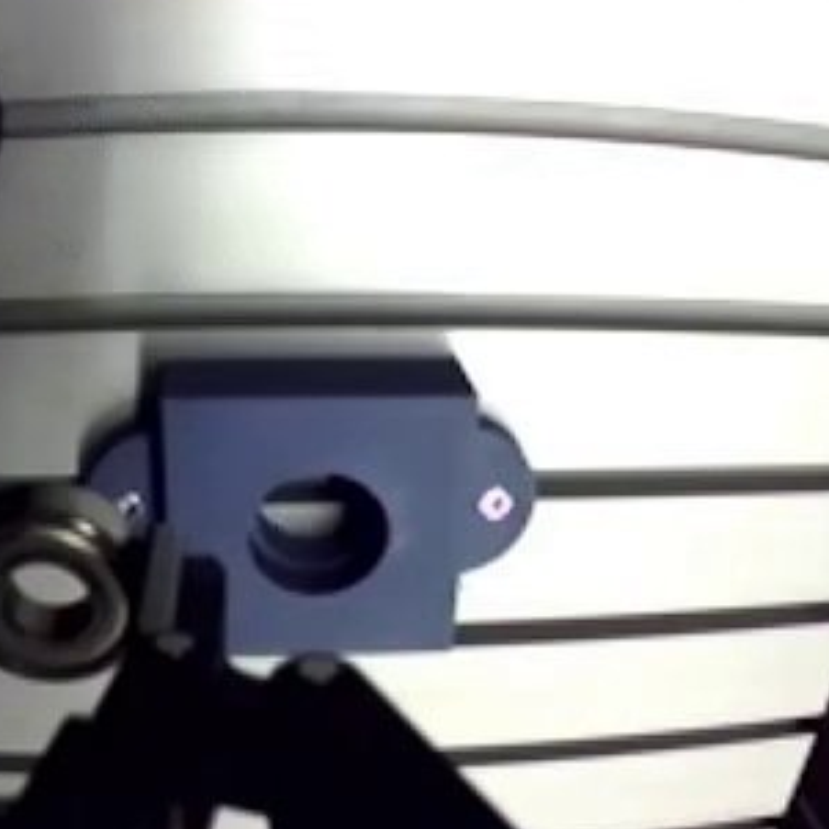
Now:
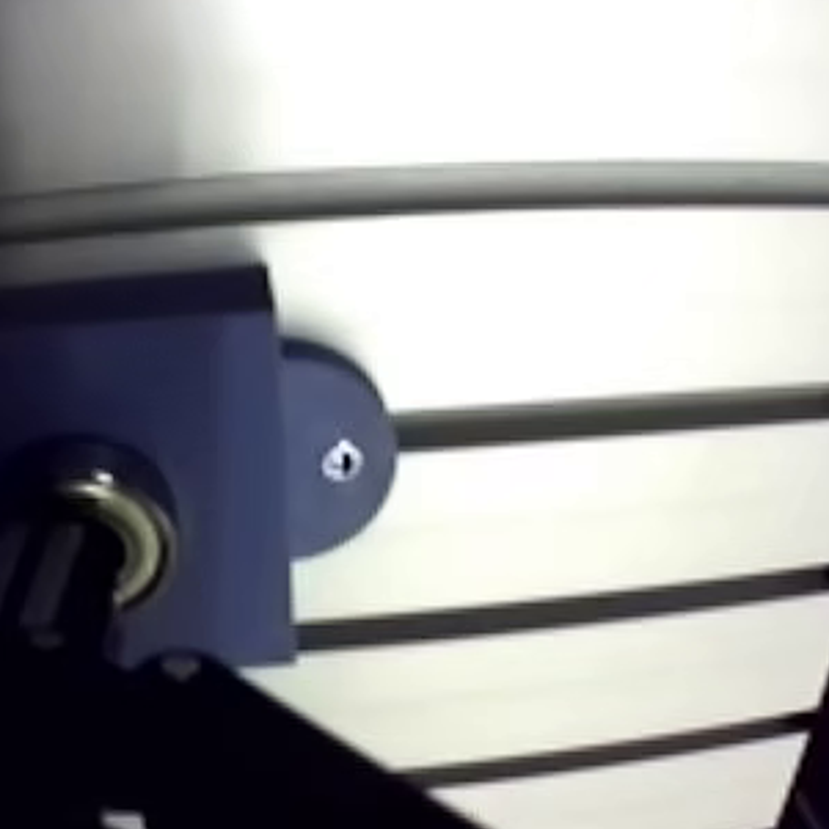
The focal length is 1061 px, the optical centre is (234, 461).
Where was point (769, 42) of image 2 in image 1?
[828, 217]
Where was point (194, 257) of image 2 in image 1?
[402, 348]
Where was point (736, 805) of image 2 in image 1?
[754, 791]
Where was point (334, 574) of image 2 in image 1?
[477, 588]
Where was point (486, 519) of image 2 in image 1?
[591, 552]
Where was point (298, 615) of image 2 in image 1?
[457, 617]
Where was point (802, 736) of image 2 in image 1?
[810, 737]
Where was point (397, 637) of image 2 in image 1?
[515, 639]
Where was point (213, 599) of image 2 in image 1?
[405, 601]
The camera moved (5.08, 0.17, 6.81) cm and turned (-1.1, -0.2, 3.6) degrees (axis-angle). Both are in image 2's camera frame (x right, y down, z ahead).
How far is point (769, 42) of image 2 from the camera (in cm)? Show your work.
Match in image 1: (828, 217)
Lens distortion: too large to triangulate
Depth ~ 17.4 cm
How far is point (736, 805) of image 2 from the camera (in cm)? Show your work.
Match in image 1: (754, 791)
Lens distortion: too large to triangulate
Depth ~ 27.3 cm
